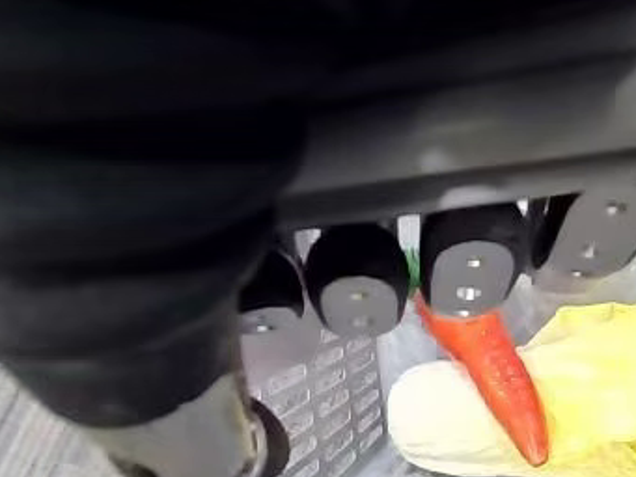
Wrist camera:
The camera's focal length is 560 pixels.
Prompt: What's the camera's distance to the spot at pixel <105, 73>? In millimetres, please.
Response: 50 mm

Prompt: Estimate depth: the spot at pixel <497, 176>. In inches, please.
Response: 2.7 in

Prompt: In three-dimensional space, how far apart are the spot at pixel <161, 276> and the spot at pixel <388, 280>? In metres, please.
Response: 0.048 m

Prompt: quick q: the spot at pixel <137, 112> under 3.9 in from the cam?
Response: Yes

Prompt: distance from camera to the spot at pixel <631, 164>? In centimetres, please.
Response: 6.5 cm

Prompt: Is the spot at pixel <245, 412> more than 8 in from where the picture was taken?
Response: No

